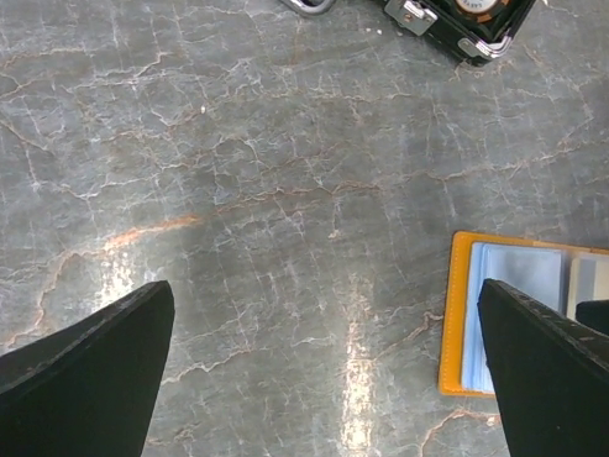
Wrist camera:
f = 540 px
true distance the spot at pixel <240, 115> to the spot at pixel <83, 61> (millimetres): 91
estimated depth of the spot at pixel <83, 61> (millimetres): 305
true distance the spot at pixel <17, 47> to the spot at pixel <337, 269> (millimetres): 218
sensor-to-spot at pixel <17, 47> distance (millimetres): 299
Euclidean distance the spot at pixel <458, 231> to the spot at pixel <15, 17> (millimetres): 286
